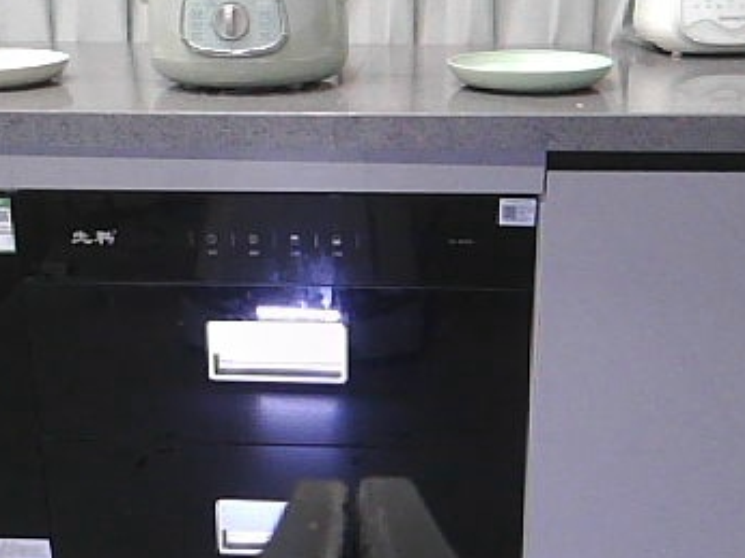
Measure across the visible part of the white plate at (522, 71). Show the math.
True size ≈ 17.6 cm
Edges: (453, 71), (608, 71)
Size in the image = 608 - 453 = 155 px
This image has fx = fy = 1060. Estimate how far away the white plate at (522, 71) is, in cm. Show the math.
Distance from the camera = focal length * true size / size in the image = 1060 * 17.6 / 155 = 120.4 cm
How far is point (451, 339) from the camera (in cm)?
121.4
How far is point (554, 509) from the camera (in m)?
1.28
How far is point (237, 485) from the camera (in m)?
1.30
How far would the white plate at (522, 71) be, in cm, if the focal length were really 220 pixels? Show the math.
Distance from the camera = focal length * true size / size in the image = 220 * 17.6 / 155 = 25.0 cm
